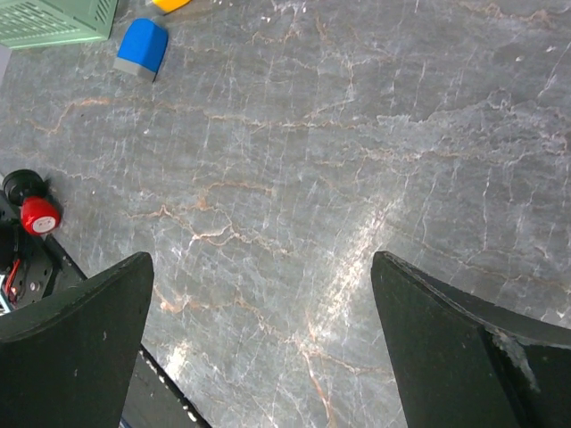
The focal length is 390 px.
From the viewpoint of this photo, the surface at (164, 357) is 31.2 cm away.
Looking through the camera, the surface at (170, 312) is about 31.4 cm away.
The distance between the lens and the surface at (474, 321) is 8.2 cm.
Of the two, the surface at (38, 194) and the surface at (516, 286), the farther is the surface at (38, 194).
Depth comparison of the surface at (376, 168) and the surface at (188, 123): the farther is the surface at (188, 123).
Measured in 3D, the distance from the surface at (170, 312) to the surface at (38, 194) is 24.6 cm.
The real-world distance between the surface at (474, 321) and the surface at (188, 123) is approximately 29.4 cm.
